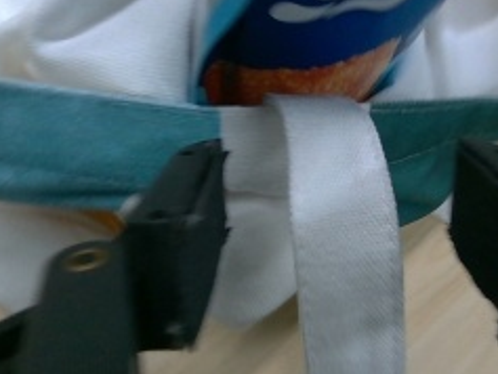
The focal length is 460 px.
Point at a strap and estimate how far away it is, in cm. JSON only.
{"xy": [345, 242], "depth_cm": 9.1}
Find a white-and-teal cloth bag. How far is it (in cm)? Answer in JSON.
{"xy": [70, 47], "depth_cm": 17.4}
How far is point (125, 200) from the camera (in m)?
0.167
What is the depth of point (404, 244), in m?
0.237
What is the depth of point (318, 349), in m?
0.092
